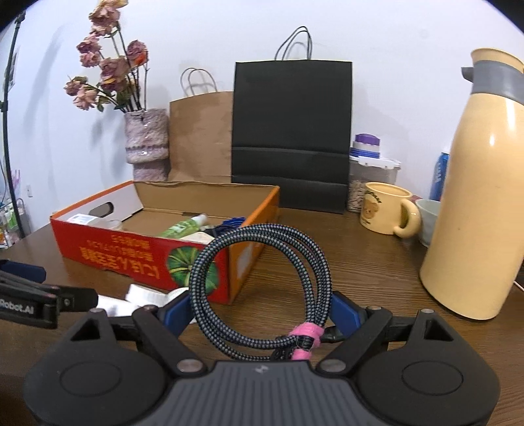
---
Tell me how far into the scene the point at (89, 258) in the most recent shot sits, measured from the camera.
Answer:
Approximately 27.6 centimeters
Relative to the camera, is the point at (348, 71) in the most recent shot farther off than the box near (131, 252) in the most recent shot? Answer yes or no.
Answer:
Yes
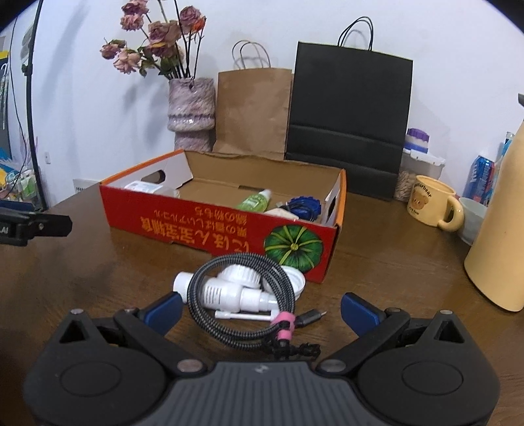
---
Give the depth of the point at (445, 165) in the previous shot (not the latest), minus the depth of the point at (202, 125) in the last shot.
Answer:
-12.6 centimeters
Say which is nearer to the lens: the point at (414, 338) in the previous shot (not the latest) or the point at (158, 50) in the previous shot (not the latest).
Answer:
The point at (414, 338) in the previous shot (not the latest)
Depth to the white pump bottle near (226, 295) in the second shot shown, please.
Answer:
Approximately 19.7 centimeters
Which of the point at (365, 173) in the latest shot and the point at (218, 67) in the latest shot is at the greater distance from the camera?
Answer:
The point at (218, 67) in the latest shot
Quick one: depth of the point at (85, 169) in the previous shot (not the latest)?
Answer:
Approximately 80.1 centimeters
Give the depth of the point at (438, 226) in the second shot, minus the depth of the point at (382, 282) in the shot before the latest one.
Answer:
11.5 centimeters
